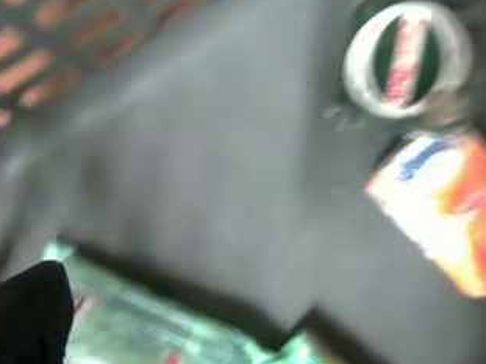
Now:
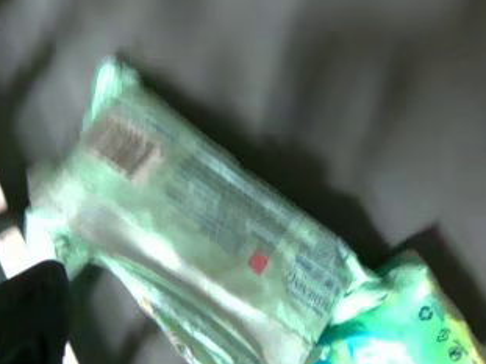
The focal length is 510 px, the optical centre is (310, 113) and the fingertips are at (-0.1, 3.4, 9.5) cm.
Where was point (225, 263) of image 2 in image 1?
out of view
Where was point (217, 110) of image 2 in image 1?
[135, 258]
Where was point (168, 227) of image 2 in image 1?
[101, 351]
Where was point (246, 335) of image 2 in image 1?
out of view
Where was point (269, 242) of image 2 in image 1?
[178, 345]
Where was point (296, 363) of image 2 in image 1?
out of view
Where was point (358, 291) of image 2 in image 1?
out of view
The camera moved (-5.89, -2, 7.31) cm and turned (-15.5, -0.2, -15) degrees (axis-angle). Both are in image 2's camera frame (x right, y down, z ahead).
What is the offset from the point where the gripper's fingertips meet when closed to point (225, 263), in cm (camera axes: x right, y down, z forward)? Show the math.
Match in image 1: out of view, so can't triangulate
Estimated depth ~ 15.7 cm
Right of the camera = (x - centre x) * depth / focal length = (225 - 310) * 15.7 / 510 = -2.6 cm
Down from the camera = (y - centre y) * depth / focal length = (263 - 113) * 15.7 / 510 = 4.6 cm
From the fingertips = (right, down, depth) - fingertips = (-2.6, 4.6, 15.7) - (-0.1, 3.4, 9.5) = (-2.5, 1.2, 6.2) cm
If I closed now, would that point be between the fingertips? no
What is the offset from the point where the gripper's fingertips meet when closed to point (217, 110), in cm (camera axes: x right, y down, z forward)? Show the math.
Match in image 1: (135, 258)
Lens distortion: small
Corrected for the turn = (135, 258) rotated by (15.5, 0.2, 15) degrees = (129, 70)
Parallax in x = 129 - 217 = -88 px
Pixels from centre = 129 - 310 = -181 px
Depth = (focal length * move right - pixels from centre * move ahead) / parallax = (510 * (-5.89) - (-181) * 7.31) / (-88) = (-3003.9 - (-1323.11)) / (-88) = -1680.79 / (-88) = 19.1 cm
Right of the camera = (x - centre x) * depth / focal length = (217 - 310) * 19.1 / 510 = -3.5 cm
Down from the camera = (y - centre y) * depth / focal length = (110 - 113) * 19.1 / 510 = -0.1 cm
From the fingertips = (right, down, depth) - fingertips = (-3.5, -0.1, 19.1) - (-0.1, 3.4, 9.5) = (-3.4, -3.5, 9.6) cm
If I closed now, would that point be between the fingertips? no
